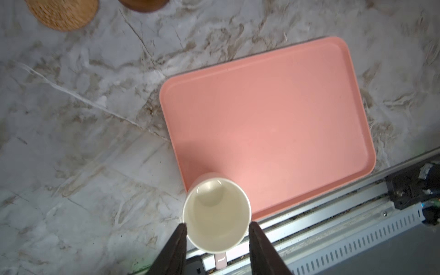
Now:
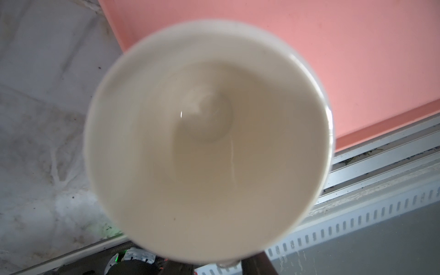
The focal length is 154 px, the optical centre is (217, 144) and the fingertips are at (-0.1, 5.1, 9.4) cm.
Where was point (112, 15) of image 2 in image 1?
[174, 145]
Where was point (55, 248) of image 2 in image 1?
out of view
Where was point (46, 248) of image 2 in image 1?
out of view
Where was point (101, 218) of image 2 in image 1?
[133, 254]
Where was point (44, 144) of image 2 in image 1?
[118, 199]
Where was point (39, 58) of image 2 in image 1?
[134, 157]
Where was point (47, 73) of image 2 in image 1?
[135, 163]
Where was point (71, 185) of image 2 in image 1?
[123, 226]
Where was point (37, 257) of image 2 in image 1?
out of view
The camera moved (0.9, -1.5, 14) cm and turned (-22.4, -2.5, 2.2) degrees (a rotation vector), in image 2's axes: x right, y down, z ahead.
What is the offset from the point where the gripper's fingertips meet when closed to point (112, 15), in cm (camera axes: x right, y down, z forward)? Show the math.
In image 1: (174, 145)
Lens distortion: small, but non-square pixels can throw off triangulation
Depth ≈ 11.0 cm
Right of the camera ≈ -7.5 cm
Down from the camera ≈ -8.7 cm
From the fingertips = (right, down, depth) - fingertips = (-7.5, -8.7, 11.0) - (-0.1, 5.1, 9.4) = (-7.4, -13.8, 1.6) cm
Would the fingertips close on that exact spot? no
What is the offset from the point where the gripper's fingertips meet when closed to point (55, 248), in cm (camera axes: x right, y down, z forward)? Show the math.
In image 1: out of view, so can't triangulate
Depth ≈ 18.9 cm
Right of the camera ≈ -19.9 cm
Down from the camera ≈ 11.8 cm
From the fingertips = (right, down, depth) - fingertips = (-19.9, 11.8, 18.9) - (-0.1, 5.1, 9.4) = (-19.8, 6.7, 9.5) cm
Would the fingertips close on that exact spot? no
